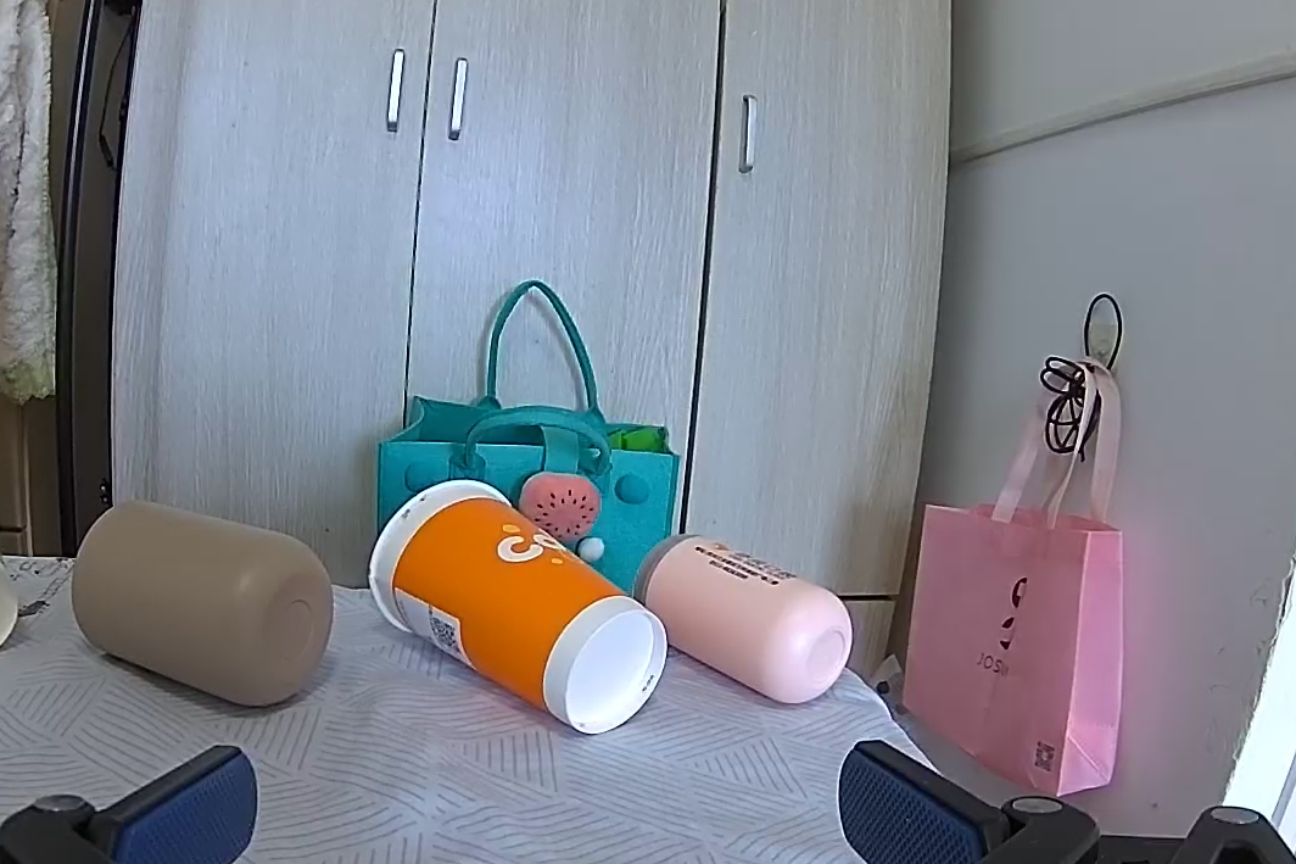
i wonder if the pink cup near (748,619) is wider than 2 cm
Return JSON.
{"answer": true}

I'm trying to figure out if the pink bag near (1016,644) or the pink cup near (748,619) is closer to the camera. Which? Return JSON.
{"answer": "pink cup"}

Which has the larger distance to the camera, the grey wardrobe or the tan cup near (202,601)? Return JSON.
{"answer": "grey wardrobe"}

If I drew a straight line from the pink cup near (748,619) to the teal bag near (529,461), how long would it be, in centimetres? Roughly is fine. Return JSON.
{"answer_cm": 48}

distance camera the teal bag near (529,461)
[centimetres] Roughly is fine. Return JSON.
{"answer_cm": 88}

